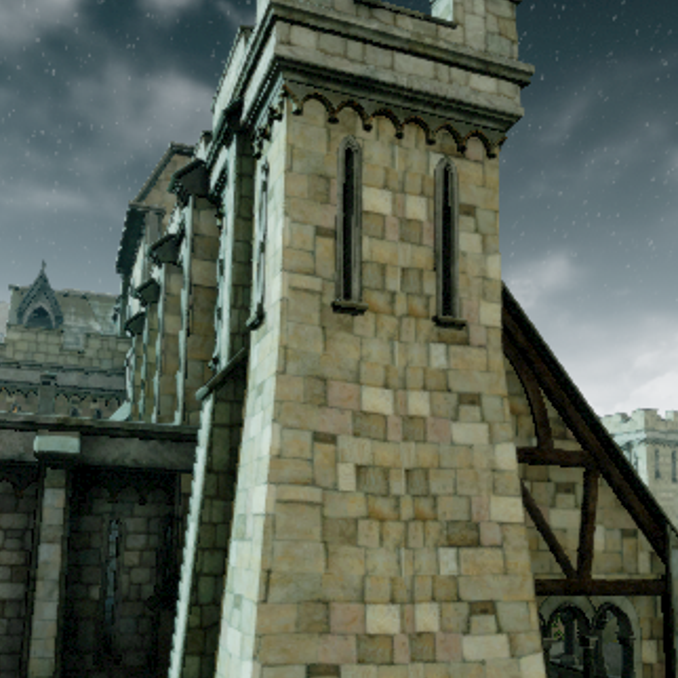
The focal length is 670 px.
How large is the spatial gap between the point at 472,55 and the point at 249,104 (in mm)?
3420

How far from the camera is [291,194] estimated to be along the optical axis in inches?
381

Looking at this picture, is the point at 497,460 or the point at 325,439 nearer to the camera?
the point at 325,439

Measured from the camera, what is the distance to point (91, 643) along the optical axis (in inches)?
426

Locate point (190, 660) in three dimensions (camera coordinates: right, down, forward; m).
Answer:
(-2.09, 4.53, 8.84)

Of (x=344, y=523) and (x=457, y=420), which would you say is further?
(x=457, y=420)

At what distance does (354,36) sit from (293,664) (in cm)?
860

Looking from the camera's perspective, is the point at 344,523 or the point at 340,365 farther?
the point at 340,365

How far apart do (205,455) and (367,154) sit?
196 inches

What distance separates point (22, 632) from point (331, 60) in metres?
10.3

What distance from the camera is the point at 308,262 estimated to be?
9.51 m

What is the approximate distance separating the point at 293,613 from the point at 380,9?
28.5ft

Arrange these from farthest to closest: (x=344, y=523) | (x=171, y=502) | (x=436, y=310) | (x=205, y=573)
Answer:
(x=171, y=502)
(x=436, y=310)
(x=205, y=573)
(x=344, y=523)

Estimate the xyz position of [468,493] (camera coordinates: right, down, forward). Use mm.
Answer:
(1783, 2183, 9383)

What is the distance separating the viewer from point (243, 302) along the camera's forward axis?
418 inches

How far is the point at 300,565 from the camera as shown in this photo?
8.10 m

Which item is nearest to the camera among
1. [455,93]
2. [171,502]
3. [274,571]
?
[274,571]

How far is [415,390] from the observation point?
959cm

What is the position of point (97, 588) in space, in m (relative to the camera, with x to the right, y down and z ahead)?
(-4.27, 4.41, 11.11)

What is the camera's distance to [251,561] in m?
8.23

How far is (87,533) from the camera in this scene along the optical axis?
11.3 meters

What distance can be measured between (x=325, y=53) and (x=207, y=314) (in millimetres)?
5126

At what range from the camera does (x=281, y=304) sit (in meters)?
9.18
